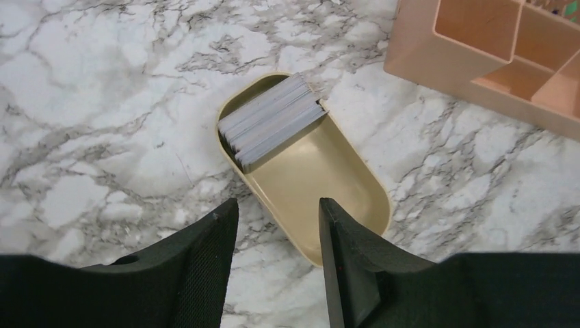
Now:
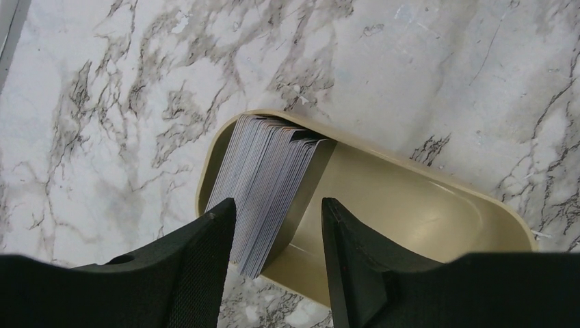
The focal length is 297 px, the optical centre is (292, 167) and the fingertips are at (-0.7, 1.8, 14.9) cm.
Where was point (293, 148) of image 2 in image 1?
[308, 109]
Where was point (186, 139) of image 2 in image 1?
[217, 68]
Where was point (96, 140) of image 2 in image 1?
[138, 20]
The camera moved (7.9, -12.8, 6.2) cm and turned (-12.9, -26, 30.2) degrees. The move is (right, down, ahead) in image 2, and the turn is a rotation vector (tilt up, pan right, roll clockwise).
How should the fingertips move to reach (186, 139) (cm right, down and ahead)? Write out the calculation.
Match in image 1: (217, 68)
Lens distortion: small
Without the rotation = (217, 68) rotated by (12.9, 26, -30.2) degrees = (288, 16)
Parallax in y = 16 - 139 = -123 px
Pixels from centre = 16 - 167 = -151 px
Depth = (focal length * move down - pixels from centre * move ahead) / parallax = (297 * (-12.8) - (-151) * 6.2) / (-123) = (-3801.6 - (-936.2)) / (-123) = -2865.4 / (-123) = 23.3 cm
Right of the camera = (x - centre x) * depth / focal length = (186 - 292) * 23.3 / 297 = -8.3 cm
Down from the camera = (y - centre y) * depth / focal length = (139 - 167) * 23.3 / 297 = -2.2 cm
From the fingertips = (right, down, depth) - fingertips = (-8.3, -2.2, 23.3) - (-0.7, 1.8, 14.9) = (-7.6, -4.0, 8.4) cm
If I closed now, would that point be between the fingertips? no
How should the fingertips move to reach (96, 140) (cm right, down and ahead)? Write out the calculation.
Match in image 1: (138, 20)
Lens distortion: small
Without the rotation = (138, 20) rotated by (12.9, 26, -30.2) degrees = (208, 25)
Parallax in y = 25 - 140 = -115 px
Pixels from centre = 25 - 167 = -142 px
Depth = (focal length * move down - pixels from centre * move ahead) / parallax = (297 * (-12.8) - (-142) * 6.2) / (-115) = (-3801.6 - (-880.4)) / (-115) = -2921.2 / (-115) = 25.4 cm
Right of the camera ~ -17.0 cm
Down from the camera ~ -2.4 cm
From the fingertips = (right, down, depth) - fingertips = (-17.0, -2.4, 25.4) - (-0.7, 1.8, 14.9) = (-16.3, -4.2, 10.5) cm
If I closed now, would that point be between the fingertips? no
